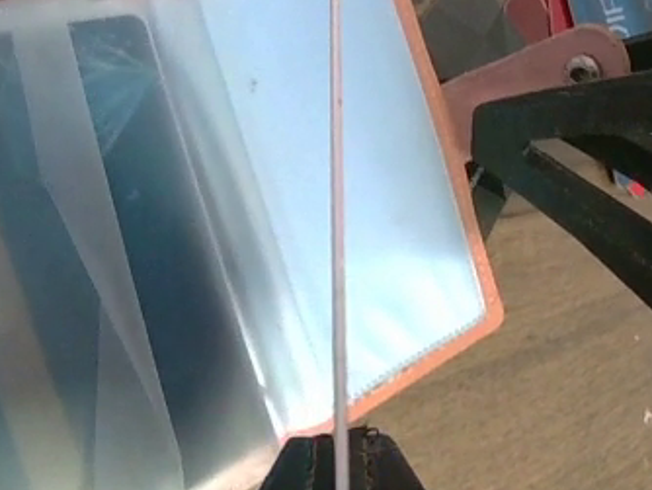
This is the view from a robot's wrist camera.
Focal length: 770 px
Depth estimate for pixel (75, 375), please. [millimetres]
Around 128 millimetres
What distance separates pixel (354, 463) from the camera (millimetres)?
Around 85 millimetres
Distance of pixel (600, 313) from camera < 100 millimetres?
Nope
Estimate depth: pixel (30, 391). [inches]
Around 4.9 inches
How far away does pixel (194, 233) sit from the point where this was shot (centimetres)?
Around 14.4 centimetres
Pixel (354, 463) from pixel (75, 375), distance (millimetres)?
Around 62 millimetres
